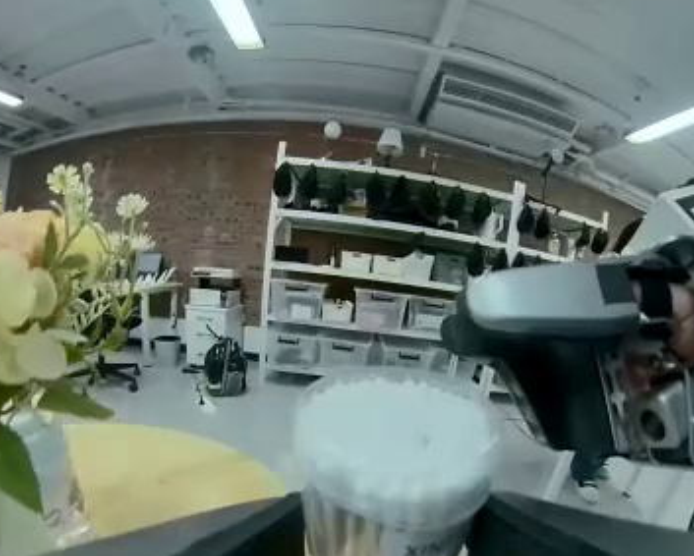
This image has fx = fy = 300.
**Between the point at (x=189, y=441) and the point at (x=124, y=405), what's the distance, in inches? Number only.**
76.5

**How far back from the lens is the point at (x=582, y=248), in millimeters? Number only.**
2326

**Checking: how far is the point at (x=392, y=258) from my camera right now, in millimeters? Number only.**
2396

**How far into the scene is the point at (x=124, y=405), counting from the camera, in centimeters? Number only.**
168.1

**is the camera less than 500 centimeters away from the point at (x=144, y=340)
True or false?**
True.

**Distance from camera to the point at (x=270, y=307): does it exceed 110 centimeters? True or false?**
True.

